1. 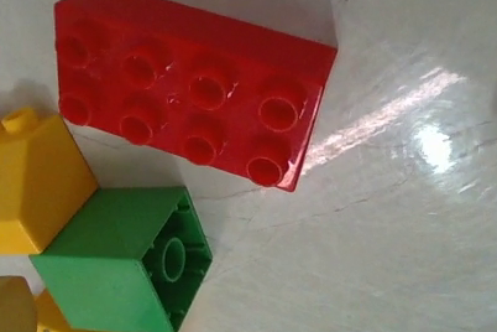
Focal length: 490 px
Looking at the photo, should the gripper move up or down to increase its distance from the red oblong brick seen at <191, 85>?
down
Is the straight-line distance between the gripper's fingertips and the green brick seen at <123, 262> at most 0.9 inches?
nope
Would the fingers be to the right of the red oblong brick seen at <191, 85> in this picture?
yep
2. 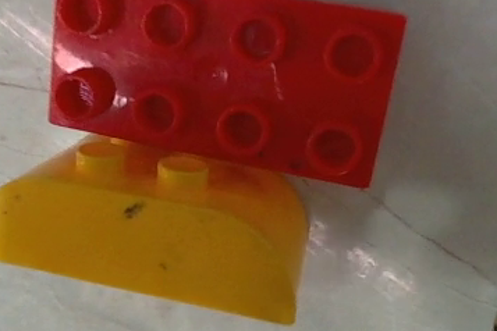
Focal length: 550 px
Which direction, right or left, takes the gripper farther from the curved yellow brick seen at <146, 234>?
right
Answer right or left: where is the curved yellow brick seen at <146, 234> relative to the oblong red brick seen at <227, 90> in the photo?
left
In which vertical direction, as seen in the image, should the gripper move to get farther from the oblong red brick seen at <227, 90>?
down
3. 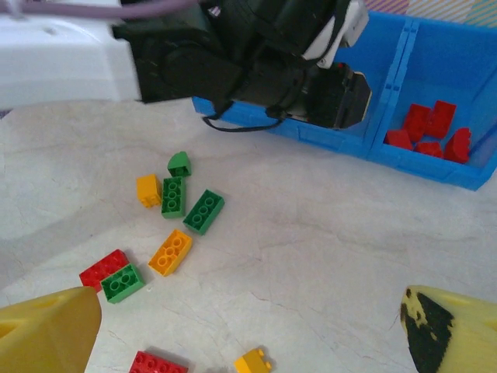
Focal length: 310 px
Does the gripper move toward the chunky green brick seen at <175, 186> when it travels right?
nope
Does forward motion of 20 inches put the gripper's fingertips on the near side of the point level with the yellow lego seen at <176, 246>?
nope
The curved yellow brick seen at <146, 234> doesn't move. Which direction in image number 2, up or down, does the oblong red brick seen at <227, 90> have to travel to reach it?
down
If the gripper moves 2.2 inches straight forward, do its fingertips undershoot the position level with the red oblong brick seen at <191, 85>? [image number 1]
nope
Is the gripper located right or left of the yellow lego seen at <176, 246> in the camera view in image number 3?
right
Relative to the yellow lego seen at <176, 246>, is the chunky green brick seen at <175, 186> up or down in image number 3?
up
